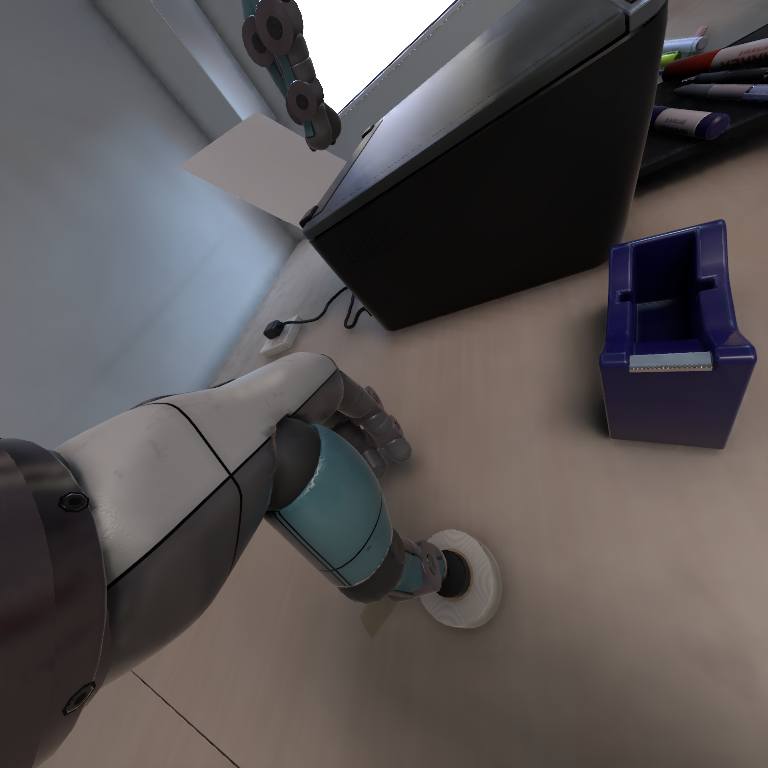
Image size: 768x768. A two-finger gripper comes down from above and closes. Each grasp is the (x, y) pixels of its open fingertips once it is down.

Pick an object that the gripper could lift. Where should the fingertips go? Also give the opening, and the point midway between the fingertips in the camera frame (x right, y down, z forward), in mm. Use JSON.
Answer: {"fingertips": [[587, 339], [760, 325]], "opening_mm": 73, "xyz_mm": [166, -30, 176]}

